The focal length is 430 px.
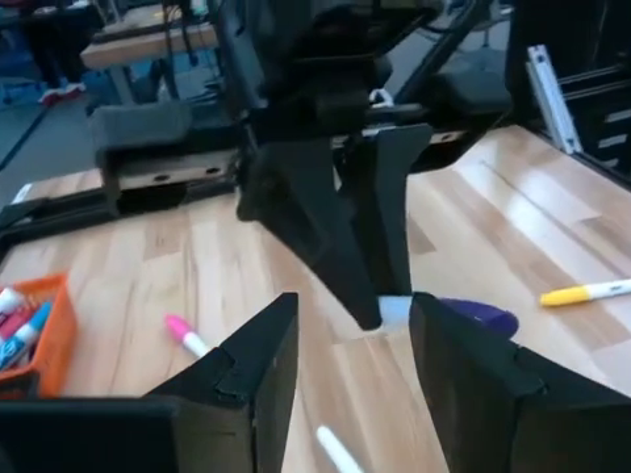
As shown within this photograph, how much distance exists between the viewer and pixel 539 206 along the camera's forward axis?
18.16 inches

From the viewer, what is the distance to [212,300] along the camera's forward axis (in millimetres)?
417

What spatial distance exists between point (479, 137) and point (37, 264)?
0.517 m

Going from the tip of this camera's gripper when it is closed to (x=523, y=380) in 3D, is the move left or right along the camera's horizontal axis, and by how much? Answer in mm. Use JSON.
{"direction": "right", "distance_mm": 20}

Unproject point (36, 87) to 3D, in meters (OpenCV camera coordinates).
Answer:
(-2.486, -1.328, 3.773)

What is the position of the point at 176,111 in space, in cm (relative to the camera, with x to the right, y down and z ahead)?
(-5.1, -4.6, 15.7)

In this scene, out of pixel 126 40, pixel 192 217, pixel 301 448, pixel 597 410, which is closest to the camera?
pixel 597 410

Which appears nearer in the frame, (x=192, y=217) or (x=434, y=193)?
(x=434, y=193)

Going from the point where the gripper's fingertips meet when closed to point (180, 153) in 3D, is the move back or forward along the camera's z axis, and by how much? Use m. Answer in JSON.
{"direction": "forward", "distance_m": 0.051}

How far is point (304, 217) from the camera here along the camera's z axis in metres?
0.167

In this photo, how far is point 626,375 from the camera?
29.4cm

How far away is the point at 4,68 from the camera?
3639 mm

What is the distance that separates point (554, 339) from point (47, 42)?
4369mm

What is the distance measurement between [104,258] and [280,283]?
229 millimetres

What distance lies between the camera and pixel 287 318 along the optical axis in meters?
0.088

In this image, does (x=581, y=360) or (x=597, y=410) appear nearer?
(x=597, y=410)

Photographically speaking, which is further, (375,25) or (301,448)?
(301,448)

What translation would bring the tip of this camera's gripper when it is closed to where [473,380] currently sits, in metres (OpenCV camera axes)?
(0.016, 0.005, -0.037)

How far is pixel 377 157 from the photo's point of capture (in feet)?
0.573

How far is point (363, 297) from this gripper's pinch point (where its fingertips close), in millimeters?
50

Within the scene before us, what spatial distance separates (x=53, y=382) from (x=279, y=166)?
0.303m

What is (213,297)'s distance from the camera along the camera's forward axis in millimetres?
420

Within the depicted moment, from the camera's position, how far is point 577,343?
0.320 m

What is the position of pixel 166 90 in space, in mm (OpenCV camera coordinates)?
(-958, -941, 2731)

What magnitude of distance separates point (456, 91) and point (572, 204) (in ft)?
1.115

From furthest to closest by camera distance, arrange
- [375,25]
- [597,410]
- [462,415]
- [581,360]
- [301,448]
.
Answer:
1. [581,360]
2. [301,448]
3. [375,25]
4. [462,415]
5. [597,410]

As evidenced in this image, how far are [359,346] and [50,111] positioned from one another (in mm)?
4411
